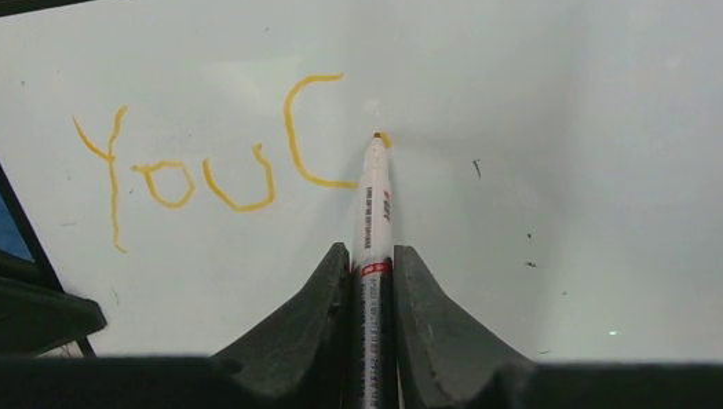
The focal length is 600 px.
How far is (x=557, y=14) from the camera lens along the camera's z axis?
193 mm

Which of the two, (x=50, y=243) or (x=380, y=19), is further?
(x=50, y=243)

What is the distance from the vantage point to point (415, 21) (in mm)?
199

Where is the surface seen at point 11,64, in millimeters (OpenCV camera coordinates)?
(-127, -51, 217)

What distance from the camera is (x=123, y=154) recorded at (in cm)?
23.2

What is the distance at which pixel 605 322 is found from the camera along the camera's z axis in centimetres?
25.6

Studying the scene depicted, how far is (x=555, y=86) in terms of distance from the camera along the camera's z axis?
0.20 metres

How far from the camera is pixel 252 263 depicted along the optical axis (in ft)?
0.82

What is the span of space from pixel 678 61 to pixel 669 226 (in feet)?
0.22

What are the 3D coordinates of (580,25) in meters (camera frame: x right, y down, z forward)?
(0.073, -0.060, 0.194)

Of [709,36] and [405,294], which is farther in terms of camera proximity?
[709,36]

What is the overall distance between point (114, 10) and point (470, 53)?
0.12 meters

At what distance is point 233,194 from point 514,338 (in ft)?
0.45

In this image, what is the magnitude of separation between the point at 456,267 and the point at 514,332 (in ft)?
0.15

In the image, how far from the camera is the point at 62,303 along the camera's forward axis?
258mm

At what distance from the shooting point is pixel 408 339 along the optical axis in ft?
0.30

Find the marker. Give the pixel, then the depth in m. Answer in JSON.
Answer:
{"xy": [372, 215], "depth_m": 0.160}

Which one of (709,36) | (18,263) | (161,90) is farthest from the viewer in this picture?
(18,263)
